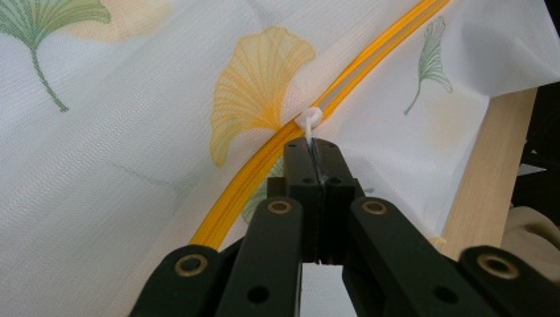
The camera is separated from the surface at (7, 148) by 101 millimeters.
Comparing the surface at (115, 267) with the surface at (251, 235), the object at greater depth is the surface at (115, 267).
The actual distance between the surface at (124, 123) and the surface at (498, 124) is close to 312 millimeters.
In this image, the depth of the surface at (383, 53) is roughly 180 millimeters.
